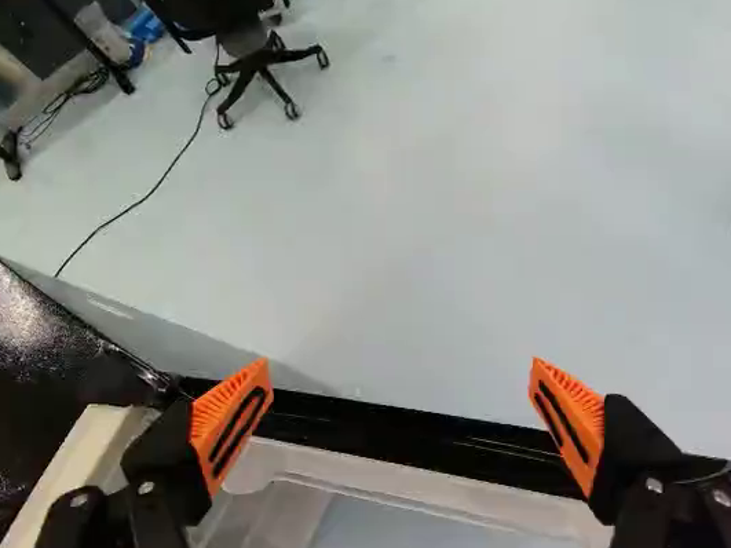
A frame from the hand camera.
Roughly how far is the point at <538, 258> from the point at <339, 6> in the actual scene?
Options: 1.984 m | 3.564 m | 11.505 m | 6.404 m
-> 1.984 m
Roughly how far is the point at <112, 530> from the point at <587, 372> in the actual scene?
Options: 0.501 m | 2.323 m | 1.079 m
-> 1.079 m
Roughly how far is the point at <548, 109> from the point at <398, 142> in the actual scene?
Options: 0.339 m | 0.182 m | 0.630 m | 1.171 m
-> 0.630 m
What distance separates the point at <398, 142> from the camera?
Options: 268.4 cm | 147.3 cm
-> 147.3 cm
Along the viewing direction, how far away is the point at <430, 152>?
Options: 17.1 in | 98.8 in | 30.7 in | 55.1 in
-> 55.1 in
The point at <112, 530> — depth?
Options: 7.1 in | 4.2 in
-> 4.2 in
